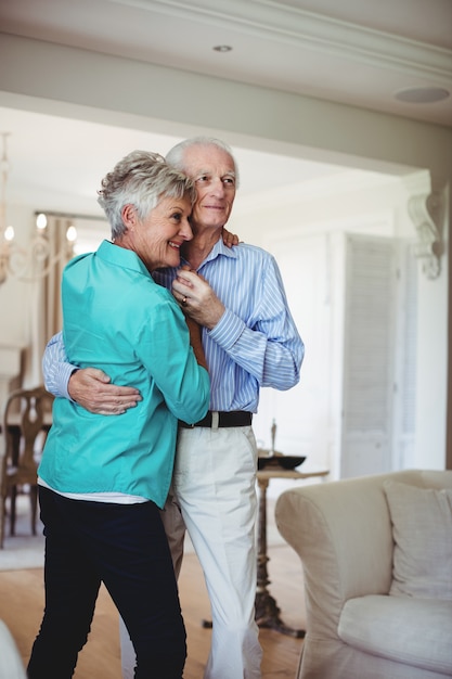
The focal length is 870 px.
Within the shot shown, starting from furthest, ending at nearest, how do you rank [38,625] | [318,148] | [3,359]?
1. [3,359]
2. [318,148]
3. [38,625]

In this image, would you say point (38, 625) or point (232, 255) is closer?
point (232, 255)

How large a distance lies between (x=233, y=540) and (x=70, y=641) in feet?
1.41

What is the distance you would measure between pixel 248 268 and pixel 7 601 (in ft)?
9.47

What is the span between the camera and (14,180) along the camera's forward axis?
8156 millimetres

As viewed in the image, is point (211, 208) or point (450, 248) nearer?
point (211, 208)

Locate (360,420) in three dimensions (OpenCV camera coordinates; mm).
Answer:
(1002, 602, 6523)

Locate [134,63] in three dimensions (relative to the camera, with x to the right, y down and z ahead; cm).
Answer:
(-45, -137, 435)

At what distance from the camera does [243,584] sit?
201 centimetres

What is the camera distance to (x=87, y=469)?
5.99 ft

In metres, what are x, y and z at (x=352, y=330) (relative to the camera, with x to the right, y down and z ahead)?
(0.93, -0.07, 6.41)

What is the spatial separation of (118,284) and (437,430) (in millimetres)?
4188

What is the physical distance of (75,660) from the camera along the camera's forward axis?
2010 mm

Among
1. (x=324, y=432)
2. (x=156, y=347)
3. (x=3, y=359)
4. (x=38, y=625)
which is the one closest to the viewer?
(x=156, y=347)

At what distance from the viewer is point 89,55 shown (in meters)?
4.21

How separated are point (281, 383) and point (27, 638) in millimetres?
2216

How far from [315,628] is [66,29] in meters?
2.76

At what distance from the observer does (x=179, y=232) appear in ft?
6.40

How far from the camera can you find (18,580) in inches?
189

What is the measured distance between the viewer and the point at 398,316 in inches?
268

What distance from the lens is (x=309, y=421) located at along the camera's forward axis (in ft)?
23.4

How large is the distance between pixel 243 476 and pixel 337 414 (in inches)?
177

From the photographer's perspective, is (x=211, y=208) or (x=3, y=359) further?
(x=3, y=359)
